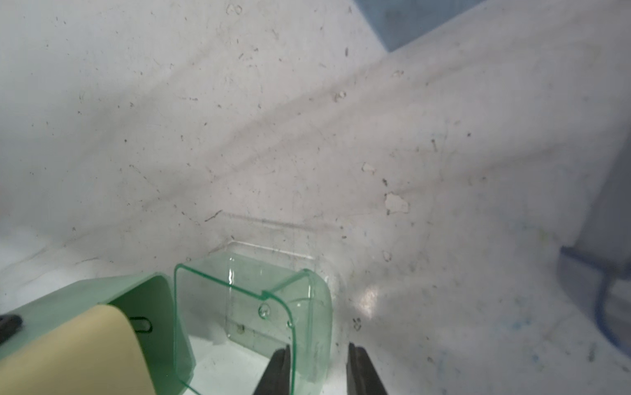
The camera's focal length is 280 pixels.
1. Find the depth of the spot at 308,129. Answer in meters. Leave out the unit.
0.112
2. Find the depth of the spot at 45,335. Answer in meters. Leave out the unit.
0.079
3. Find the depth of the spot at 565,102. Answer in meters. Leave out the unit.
0.077
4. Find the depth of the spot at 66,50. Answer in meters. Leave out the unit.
0.185
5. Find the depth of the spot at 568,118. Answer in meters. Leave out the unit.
0.077
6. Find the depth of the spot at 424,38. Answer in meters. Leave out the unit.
0.091
